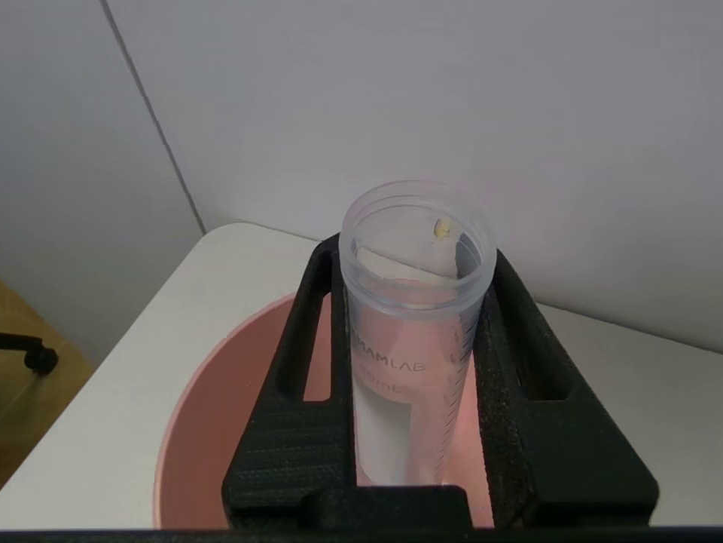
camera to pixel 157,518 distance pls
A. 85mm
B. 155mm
B. 155mm
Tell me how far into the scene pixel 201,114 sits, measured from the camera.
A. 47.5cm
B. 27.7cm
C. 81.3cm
B. 27.7cm
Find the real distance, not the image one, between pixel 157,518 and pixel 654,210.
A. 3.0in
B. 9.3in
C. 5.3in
B. 9.3in
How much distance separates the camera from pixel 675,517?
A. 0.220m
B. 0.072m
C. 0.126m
A. 0.220m
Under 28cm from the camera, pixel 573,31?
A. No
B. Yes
B. Yes
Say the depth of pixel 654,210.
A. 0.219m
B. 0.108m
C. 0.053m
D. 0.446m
A. 0.219m
